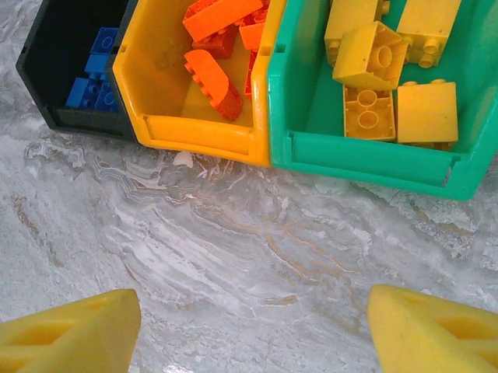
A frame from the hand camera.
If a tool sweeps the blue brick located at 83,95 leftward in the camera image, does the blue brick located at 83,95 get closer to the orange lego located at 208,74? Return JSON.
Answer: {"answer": "no"}
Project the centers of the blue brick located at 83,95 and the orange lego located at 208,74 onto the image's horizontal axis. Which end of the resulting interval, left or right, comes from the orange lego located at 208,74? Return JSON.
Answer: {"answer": "right"}
